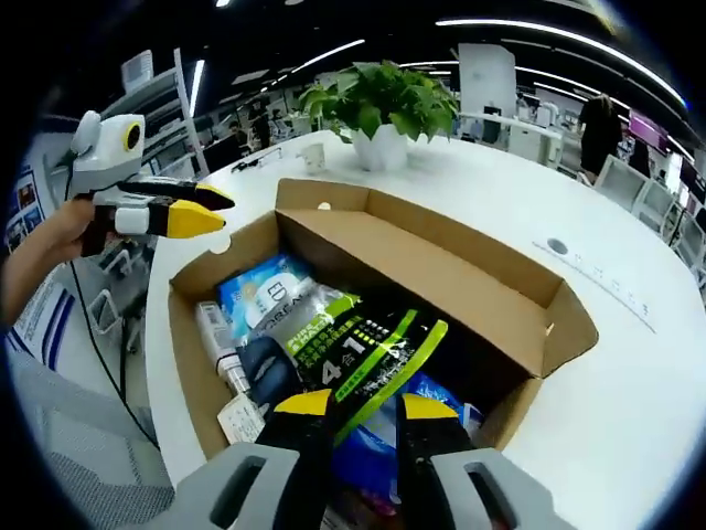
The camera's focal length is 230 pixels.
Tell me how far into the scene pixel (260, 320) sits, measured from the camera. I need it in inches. 8.5 inches
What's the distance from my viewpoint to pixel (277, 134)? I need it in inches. 175.2 inches
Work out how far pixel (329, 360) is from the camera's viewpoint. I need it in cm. 14.0 centimetres
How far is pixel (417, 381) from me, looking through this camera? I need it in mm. 125 millimetres
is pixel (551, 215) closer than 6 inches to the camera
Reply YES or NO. NO
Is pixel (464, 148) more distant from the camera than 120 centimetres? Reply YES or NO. NO
